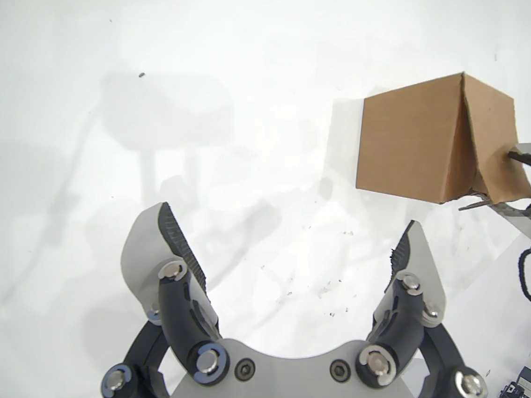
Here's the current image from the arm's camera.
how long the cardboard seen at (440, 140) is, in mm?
Looks like 117 millimetres.
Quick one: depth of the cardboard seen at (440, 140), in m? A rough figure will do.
0.14 metres, roughly.
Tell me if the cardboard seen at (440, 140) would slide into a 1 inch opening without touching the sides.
no
